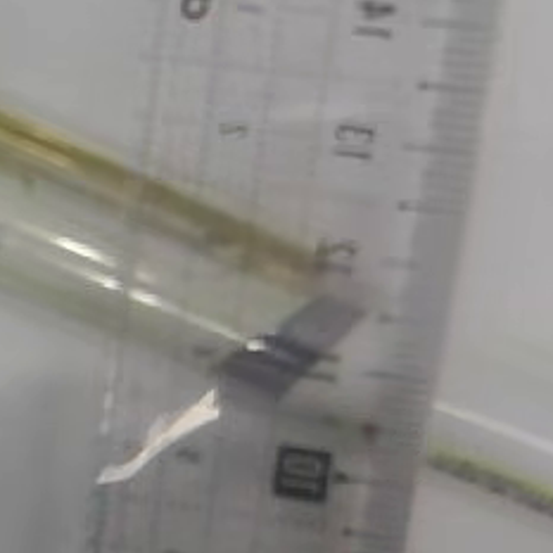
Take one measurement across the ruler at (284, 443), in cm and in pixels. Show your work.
Real size ≈ 3.1 cm
Edge pixels: (108, 423), (420, 460)
Size in the image = √((420 − 108)² + (460 − 423)²) = 314 px
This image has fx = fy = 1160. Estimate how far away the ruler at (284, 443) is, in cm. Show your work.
Depth = focal length × real size / size in the image = 1160 × 3.1 / 314 = 11.5 cm
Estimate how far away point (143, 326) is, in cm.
11.3
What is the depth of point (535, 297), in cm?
11.2
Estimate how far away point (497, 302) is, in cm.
11.3
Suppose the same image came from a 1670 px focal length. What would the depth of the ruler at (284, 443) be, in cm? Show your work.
Depth = focal length × real size / size in the image = 1670 × 3.1 / 314 = 16.5 cm
